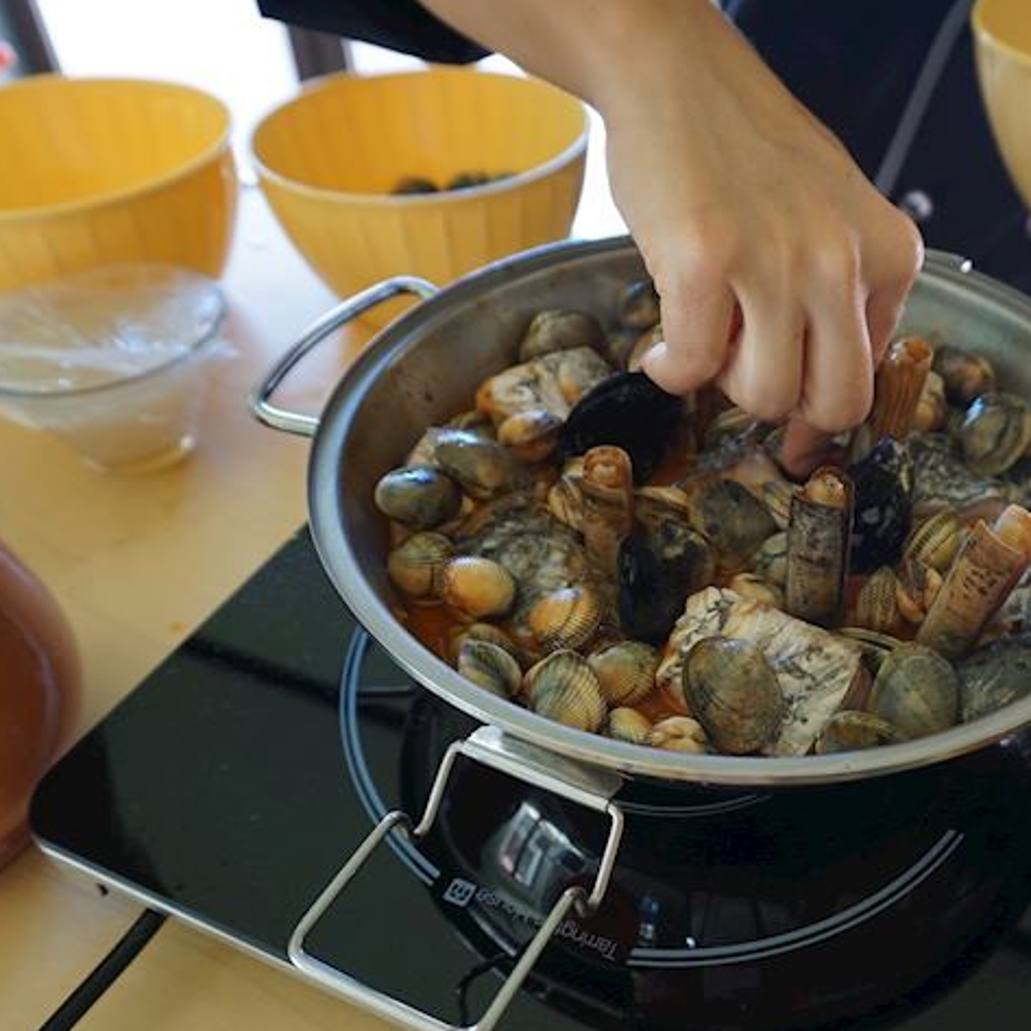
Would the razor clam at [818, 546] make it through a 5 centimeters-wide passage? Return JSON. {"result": true}
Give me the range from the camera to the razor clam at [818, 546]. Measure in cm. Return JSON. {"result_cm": 53.6}
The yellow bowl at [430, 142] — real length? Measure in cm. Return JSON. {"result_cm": 16.6}
